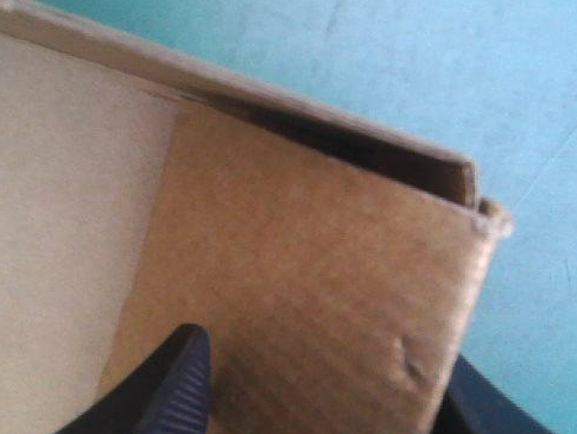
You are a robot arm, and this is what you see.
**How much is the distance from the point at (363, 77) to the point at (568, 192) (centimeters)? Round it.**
7 centimeters.

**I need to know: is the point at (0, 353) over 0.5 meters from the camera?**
No.

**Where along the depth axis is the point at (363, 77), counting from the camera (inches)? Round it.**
7 inches.

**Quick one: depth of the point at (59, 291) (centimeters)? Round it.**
19 centimeters.

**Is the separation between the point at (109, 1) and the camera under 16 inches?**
Yes.

